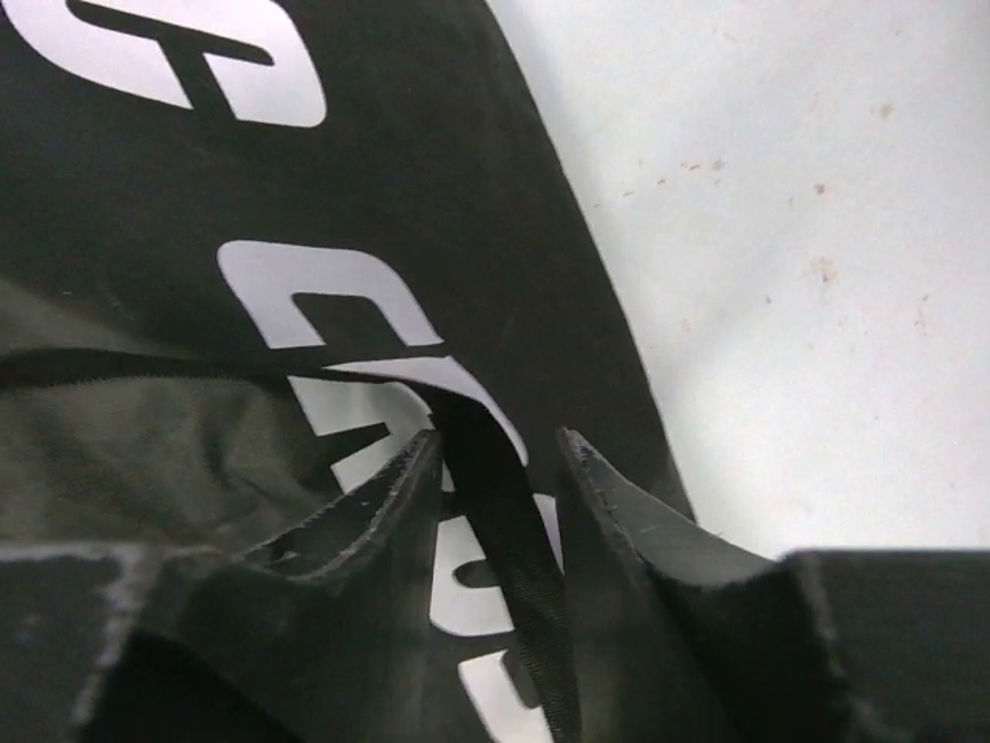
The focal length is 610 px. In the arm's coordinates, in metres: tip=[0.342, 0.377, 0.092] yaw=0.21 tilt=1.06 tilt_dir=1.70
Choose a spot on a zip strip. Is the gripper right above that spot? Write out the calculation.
Zip strip: pixel (503, 510)
Spot straight below the gripper: (473, 453)
Gap right in the image ≈ 0.010 m
Gap up in the image ≈ -0.020 m
Image right, in the arm's axes = (cos(yaw), sin(yaw)) = (cos(0.21), sin(0.21)) = (0.978, 0.208)
Image up, in the arm's axes = (-sin(yaw), cos(yaw)) = (-0.208, 0.978)
Move = gap right × image right + gap up × image up = 0.010 × (0.978, 0.208) + (-0.020) × (-0.208, 0.978) = (0.014, -0.017) m
Target = tip + move = (0.342, 0.377) + (0.014, -0.017) = (0.356, 0.360) m
Distance to move = √(0.014² + (-0.017)²) = 0.022 m
Lined up (within 0.02 m)? 0.022 ≥ 0.02, so no
